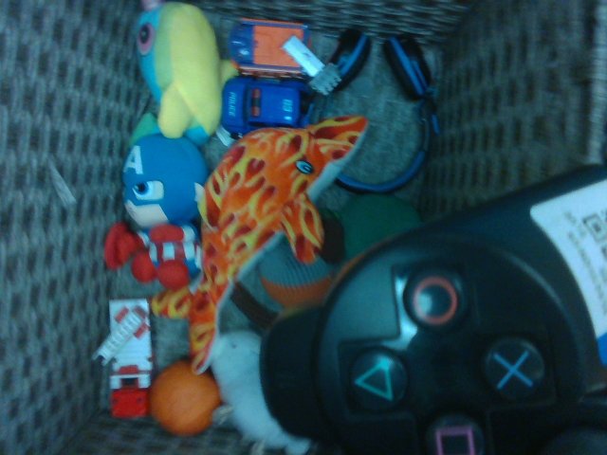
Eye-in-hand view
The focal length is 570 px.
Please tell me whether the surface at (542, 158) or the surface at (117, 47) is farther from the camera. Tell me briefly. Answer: It would be the surface at (117, 47).
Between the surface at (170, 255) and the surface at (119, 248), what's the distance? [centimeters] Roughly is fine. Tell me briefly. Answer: About 5 centimetres, straight-line.
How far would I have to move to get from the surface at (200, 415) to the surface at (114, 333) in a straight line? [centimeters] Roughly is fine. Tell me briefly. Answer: Somewhere around 12 centimetres.
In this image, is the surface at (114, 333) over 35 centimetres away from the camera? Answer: Yes
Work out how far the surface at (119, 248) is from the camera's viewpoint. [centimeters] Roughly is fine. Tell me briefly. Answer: Roughly 56 centimetres from the viewpoint.
